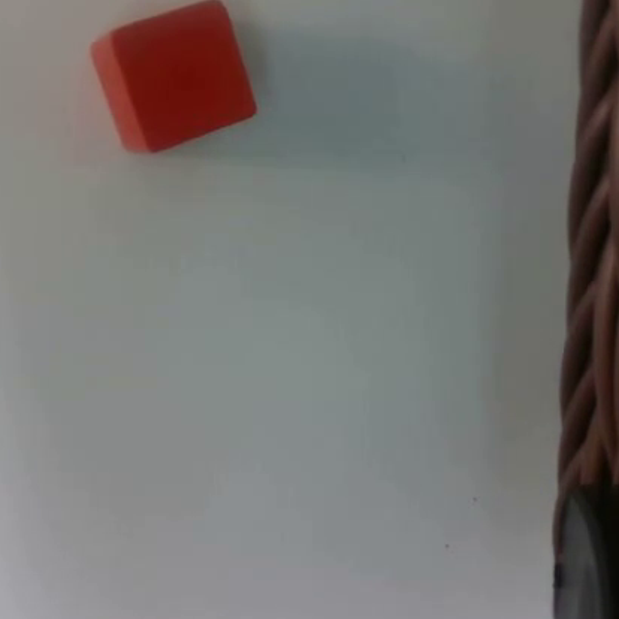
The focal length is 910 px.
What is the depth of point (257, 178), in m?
0.260
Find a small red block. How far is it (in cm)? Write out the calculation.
Position in the image: (172, 72)
Opposite edges: (108, 100), (240, 56)
Size in pixels = sqrt((240 - 108)**2 + (100 - 56)**2) = 139 px
True size ~ 3.6 cm
Distance from the camera = focal length * true size / size in pixels = 910 * 3.6 / 139 = 23.6 cm
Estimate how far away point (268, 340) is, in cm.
26.9
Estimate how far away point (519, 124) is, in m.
0.291
